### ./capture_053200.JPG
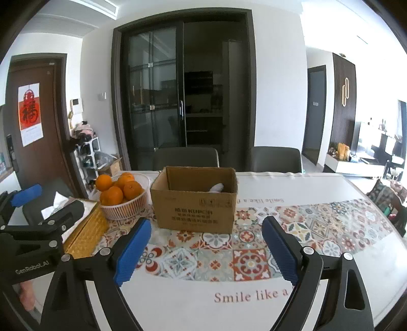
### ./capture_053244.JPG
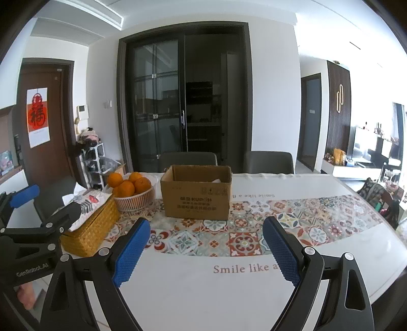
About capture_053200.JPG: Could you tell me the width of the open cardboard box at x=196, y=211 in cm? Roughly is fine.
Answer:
approx. 22 cm
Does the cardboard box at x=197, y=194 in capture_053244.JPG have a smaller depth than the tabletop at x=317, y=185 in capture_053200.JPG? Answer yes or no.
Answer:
yes
